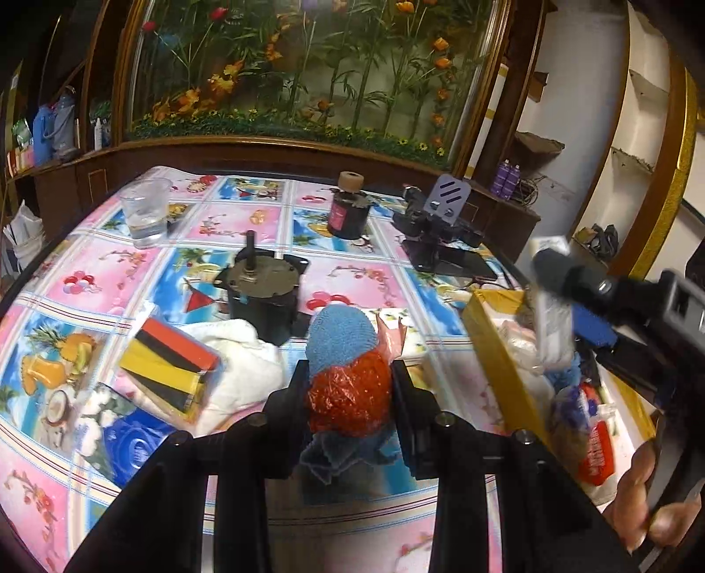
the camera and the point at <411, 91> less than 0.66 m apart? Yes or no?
no

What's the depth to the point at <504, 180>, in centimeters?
123.7 cm

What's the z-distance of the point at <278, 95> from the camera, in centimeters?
96.7 cm

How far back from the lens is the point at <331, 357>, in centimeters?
10.8 cm

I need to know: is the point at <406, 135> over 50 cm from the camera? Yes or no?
yes

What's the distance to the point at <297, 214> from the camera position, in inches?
16.7 in

